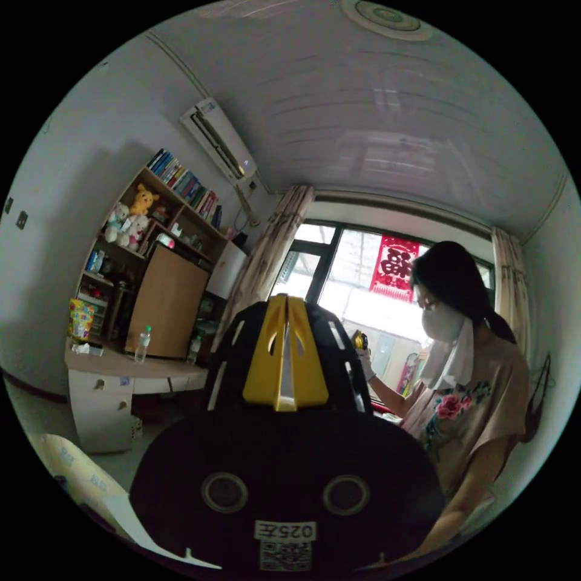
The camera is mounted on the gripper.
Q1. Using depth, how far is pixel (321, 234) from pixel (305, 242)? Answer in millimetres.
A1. Close to 287 mm.

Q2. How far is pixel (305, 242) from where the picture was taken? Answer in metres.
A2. Pixel (305, 242) sits about 2.549 m away.

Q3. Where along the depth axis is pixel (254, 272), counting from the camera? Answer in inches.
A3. 76.2 in.

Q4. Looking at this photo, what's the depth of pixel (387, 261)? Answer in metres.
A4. The camera is 2.101 m from pixel (387, 261).

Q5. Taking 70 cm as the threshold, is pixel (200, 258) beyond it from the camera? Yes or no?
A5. yes

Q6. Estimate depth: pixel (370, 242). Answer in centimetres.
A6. Estimated at 229.4 cm.

